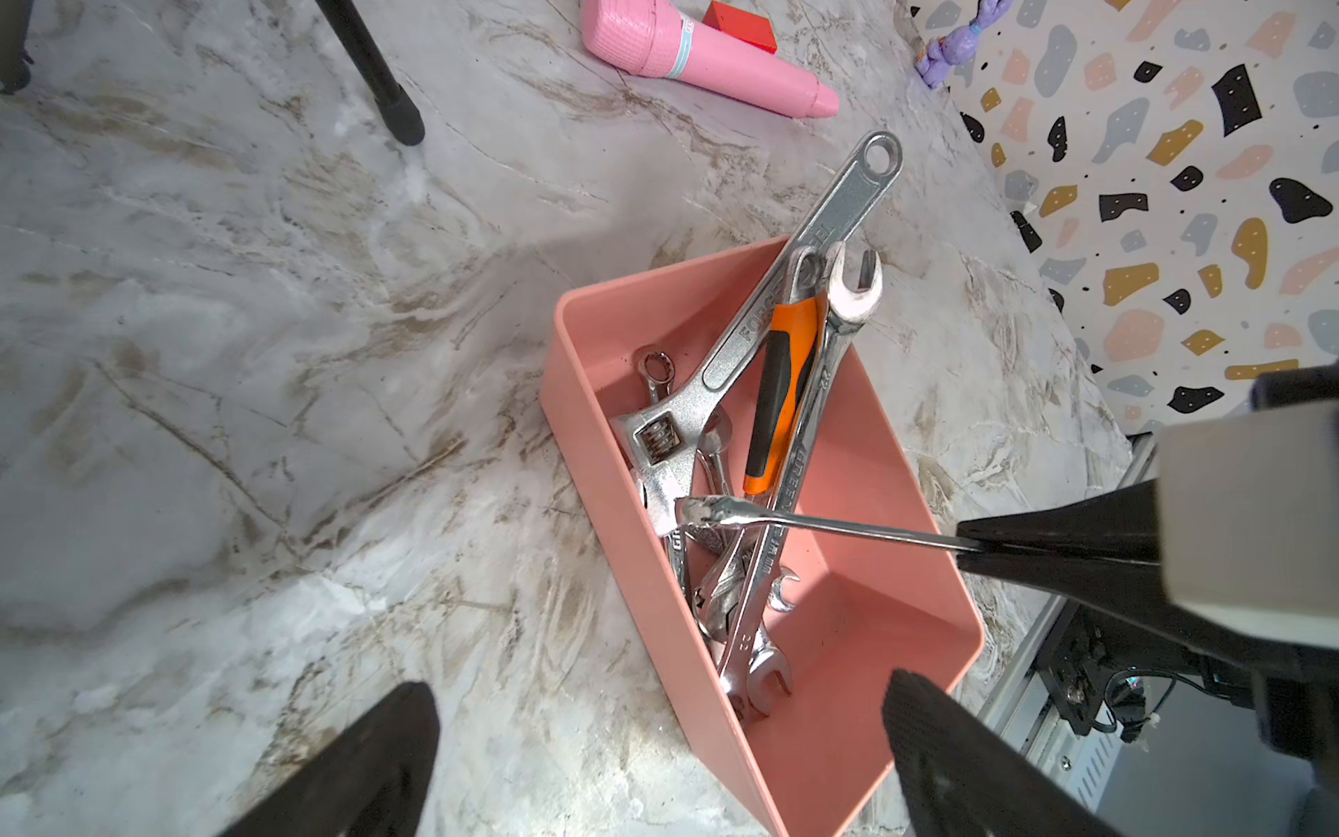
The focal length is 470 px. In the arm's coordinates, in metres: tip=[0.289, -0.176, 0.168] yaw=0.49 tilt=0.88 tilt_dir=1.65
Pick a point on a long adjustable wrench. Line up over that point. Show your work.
Long adjustable wrench: at (761, 318)
Where the gripper would land: (525, 639)
Offset right in the picture ≈ 0.097 m
Offset up in the picture ≈ 0.149 m
Picture right, in the arm's axes = (cos(yaw), sin(yaw)) = (cos(0.49), sin(0.49)) = (0.882, 0.471)
Picture up, in the arm's axes = (-sin(yaw), cos(yaw)) = (-0.471, 0.882)
Move = offset right * picture right + offset up * picture up = 0.097 * (0.882, 0.471) + 0.149 * (-0.471, 0.882) = (0.015, 0.177) m
New position = tip + move = (0.289, -0.176) + (0.015, 0.177) = (0.304, 0.001) m
Length of the move = sqrt(0.015^2 + 0.177^2) = 0.178 m
Lined up before the move (within 0.02 m)? 0.178 >= 0.02, so no
